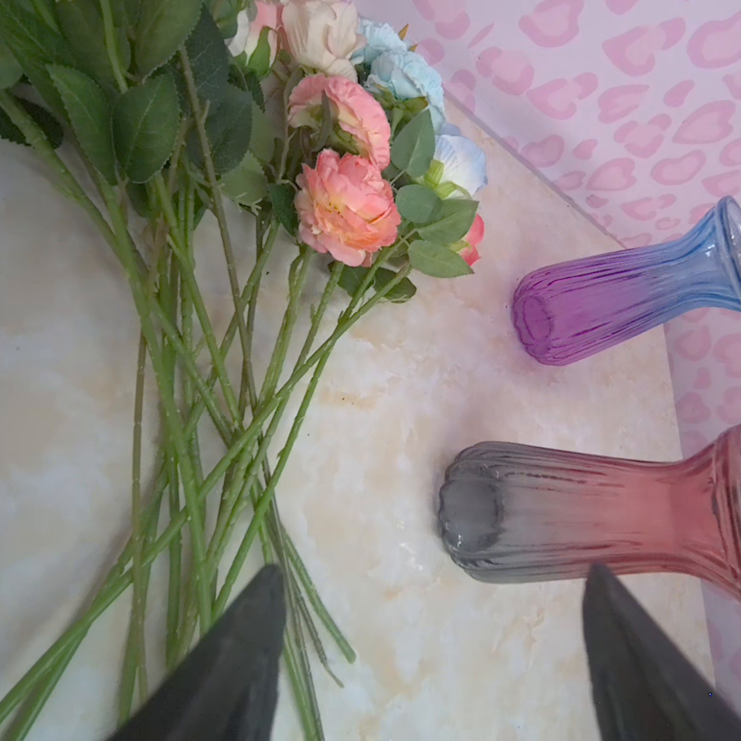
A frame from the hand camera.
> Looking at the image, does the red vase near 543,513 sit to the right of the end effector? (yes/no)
yes
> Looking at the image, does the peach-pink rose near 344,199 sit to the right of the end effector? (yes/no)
no
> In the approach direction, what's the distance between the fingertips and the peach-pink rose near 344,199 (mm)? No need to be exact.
239
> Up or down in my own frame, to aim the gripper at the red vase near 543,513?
down
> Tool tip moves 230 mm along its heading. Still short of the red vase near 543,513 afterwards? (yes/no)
no
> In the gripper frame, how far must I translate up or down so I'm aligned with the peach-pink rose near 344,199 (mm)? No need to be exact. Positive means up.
21
